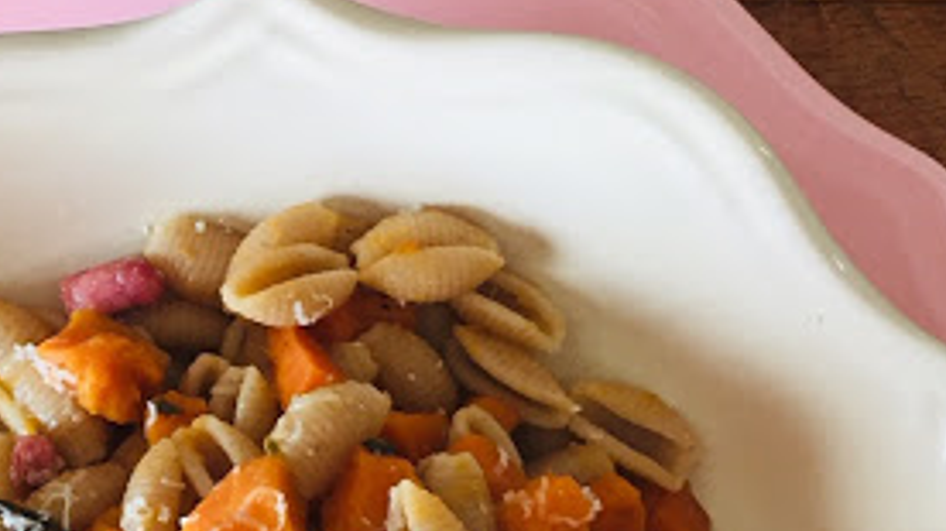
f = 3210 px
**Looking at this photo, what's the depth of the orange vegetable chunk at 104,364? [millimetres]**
474 millimeters.

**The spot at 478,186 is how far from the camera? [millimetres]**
489 millimeters.

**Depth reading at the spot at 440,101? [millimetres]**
477 millimeters.

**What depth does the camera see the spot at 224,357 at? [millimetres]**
492 millimeters.

